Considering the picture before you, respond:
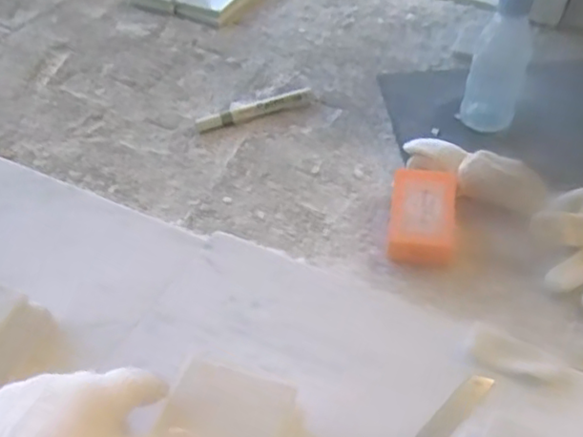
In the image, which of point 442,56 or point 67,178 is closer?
point 67,178

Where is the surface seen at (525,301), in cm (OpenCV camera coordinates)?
(20.2, 7.2, 55.3)

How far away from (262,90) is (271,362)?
15.35 inches

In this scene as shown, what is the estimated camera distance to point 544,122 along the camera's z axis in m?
0.719

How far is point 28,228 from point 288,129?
29.7 centimetres

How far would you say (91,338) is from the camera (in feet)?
1.753

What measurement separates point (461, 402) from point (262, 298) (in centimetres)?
18.8

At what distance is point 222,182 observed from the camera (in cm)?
68.3

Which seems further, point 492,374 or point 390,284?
point 390,284

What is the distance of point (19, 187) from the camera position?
660 millimetres

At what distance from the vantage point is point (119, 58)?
84.5 centimetres

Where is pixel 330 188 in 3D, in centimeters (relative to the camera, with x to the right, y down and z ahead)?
(4.1, -3.1, 67.4)

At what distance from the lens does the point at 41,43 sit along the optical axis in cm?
87.6

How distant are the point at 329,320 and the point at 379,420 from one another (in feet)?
0.337

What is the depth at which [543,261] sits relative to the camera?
57.2 centimetres

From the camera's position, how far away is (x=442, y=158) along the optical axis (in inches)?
25.63

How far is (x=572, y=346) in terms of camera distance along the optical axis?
0.527 m

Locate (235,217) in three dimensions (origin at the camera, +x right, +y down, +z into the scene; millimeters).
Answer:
(-56, -1, 647)

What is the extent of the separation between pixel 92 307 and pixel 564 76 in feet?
1.914

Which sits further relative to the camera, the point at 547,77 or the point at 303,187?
the point at 547,77

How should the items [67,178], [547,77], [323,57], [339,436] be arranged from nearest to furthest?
[339,436]
[67,178]
[547,77]
[323,57]

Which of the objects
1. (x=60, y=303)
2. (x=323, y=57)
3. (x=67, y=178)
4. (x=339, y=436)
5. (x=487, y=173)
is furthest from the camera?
(x=323, y=57)

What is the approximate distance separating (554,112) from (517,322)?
0.978 ft
